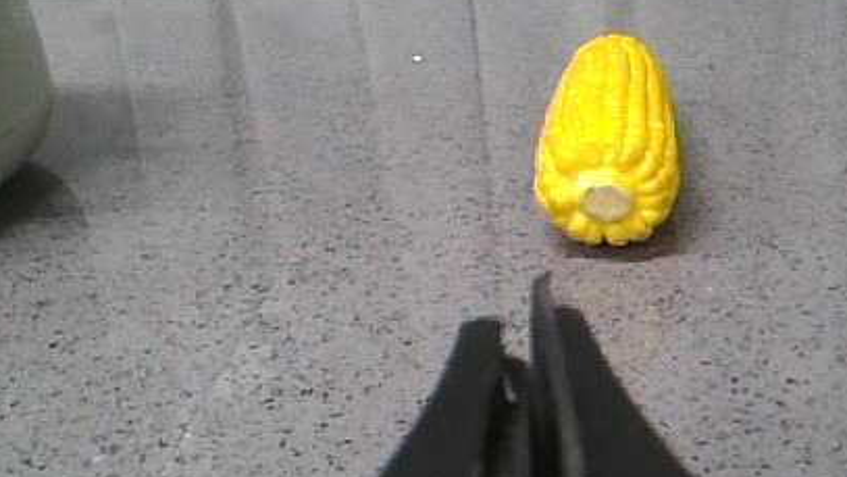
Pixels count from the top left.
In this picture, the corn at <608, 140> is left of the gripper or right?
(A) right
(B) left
A
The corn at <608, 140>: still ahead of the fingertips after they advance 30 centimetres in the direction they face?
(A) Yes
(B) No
B
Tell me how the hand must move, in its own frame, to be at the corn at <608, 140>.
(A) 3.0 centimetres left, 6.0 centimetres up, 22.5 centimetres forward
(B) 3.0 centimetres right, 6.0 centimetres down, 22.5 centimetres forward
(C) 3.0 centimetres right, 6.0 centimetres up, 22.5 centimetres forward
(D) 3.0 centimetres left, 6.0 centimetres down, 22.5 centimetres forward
B
